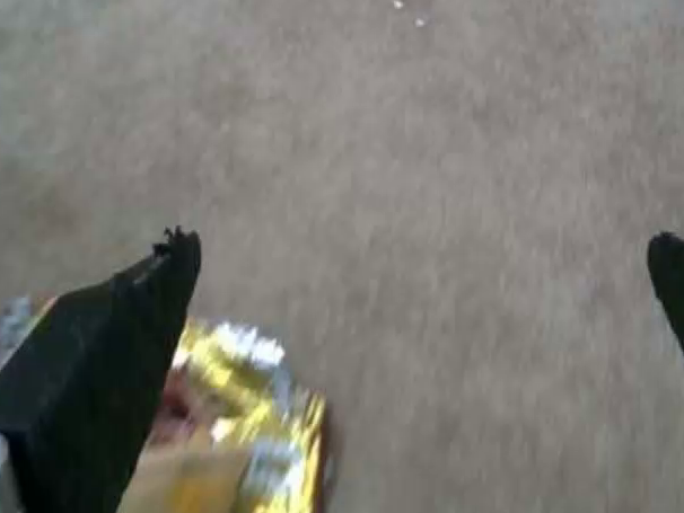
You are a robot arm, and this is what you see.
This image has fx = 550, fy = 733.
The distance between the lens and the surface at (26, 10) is 52.9 centimetres.
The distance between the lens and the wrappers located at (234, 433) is 27.4 centimetres.
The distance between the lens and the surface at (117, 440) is 9.7 centimetres.
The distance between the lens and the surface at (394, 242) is 35.6 centimetres.
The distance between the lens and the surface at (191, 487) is 24.6 centimetres.
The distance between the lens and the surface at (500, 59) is 44.5 centimetres.
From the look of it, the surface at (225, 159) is 40.7 centimetres from the camera.
